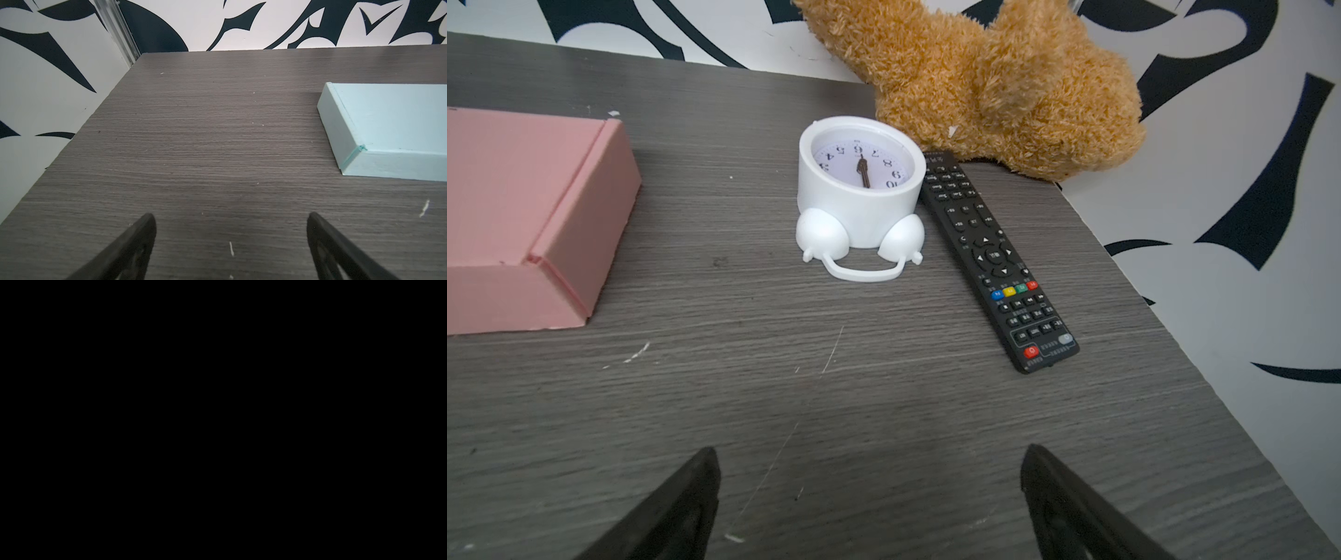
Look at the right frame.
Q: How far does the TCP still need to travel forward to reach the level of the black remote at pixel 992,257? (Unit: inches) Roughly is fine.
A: About 5 in.
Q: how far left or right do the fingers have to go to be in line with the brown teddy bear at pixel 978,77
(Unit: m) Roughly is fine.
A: Approximately 0.07 m to the right.
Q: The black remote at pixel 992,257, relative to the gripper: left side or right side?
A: Right, I think.
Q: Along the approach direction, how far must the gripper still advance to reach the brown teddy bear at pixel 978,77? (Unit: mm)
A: I'd say 207 mm.
